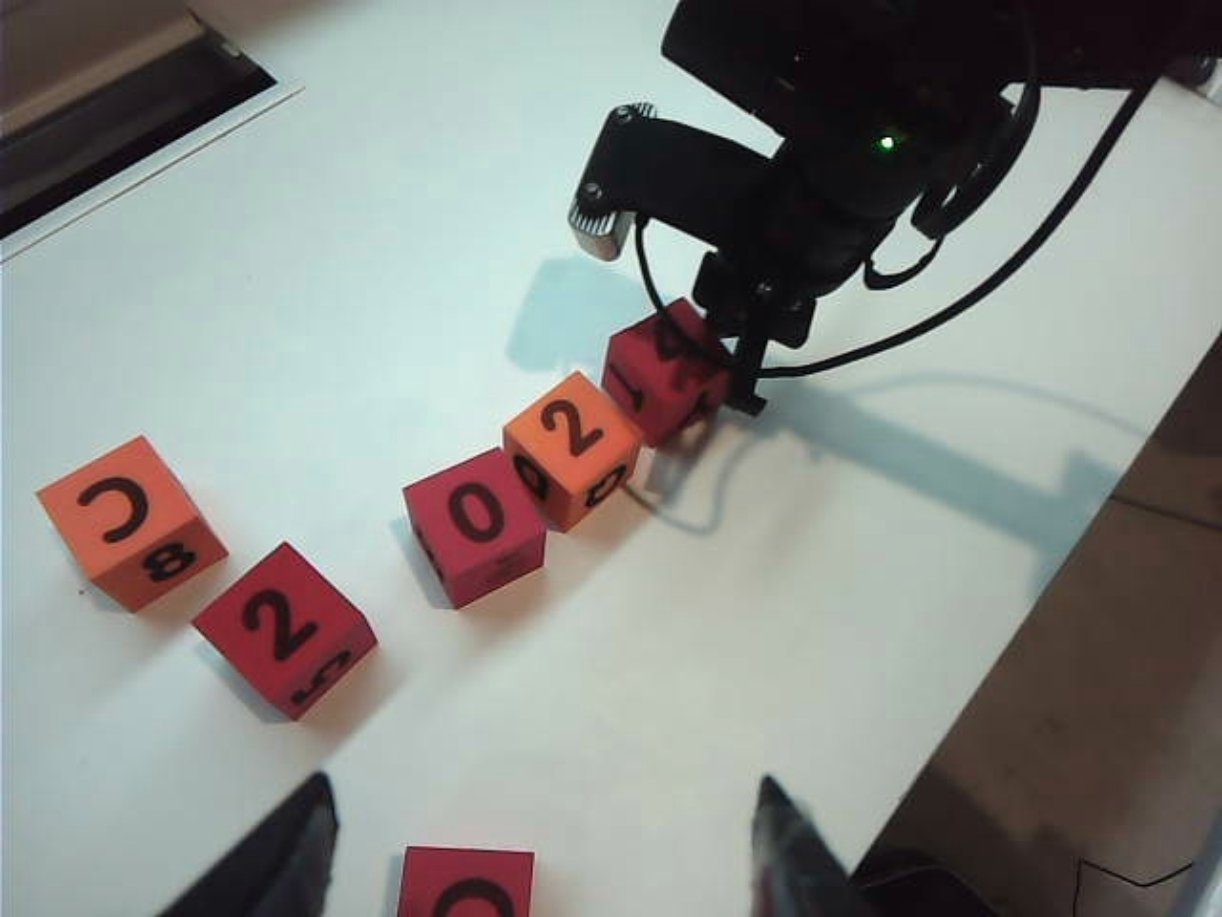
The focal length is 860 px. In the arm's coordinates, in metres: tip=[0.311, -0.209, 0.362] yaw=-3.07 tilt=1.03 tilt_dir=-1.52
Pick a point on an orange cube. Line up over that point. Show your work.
Orange cube: at (128, 524)
Where the gripper would land: below the picture
Offset right in the picture ≈ -0.198 m
Offset up in the picture ≈ 0.149 m
Picture right, in the arm's axes = (cos(yaw), sin(yaw)) = (cos(-3.07), sin(-3.07)) = (-0.997, -0.072)
Picture up, in the arm's axes = (-sin(yaw), cos(yaw)) = (0.072, -0.997)
Move = offset right × picture right + offset up × picture up = -0.198 × (-0.997, -0.072) + 0.149 × (0.072, -0.997) = (0.208, -0.134) m
Goal = tip + move = (0.311, -0.209) + (0.208, -0.134) = (0.519, -0.343) m
Length of the move = √(0.208² + (-0.134)²) = 0.247 m
Lined up to begin with (within 0.02 m)? 0.247 ≥ 0.02, so no
